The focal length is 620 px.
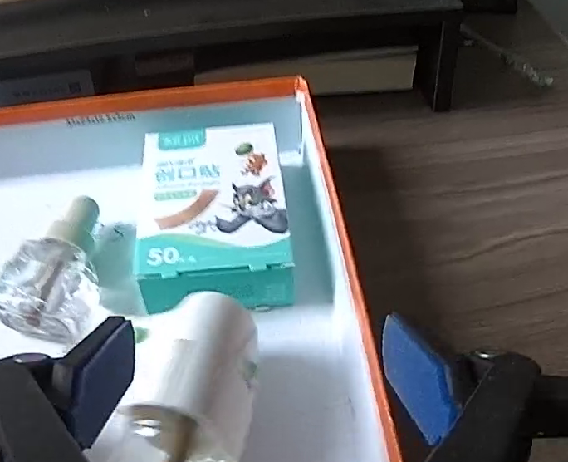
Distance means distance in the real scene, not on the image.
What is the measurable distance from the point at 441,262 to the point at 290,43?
161 millimetres

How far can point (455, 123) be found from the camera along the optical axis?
0.383 meters

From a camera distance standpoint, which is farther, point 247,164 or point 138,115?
point 138,115

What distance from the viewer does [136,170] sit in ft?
1.147

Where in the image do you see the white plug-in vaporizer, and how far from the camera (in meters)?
[200, 365], 0.206 meters

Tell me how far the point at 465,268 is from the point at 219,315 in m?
0.138

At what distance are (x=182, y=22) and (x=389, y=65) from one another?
13.8cm

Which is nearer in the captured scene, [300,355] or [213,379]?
[213,379]

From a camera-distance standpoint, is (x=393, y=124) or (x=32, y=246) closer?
(x=32, y=246)

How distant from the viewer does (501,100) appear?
400 mm

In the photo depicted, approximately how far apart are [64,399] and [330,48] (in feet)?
1.043

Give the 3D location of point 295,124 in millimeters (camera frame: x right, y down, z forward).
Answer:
(6, -59, 338)

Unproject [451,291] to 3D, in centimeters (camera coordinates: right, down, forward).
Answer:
(8.1, 3.0, 29.3)

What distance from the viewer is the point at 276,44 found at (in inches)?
14.31

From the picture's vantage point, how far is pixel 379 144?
37.0 cm

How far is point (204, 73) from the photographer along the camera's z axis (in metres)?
0.374

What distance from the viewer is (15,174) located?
13.68 inches

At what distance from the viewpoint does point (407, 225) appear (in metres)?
0.324
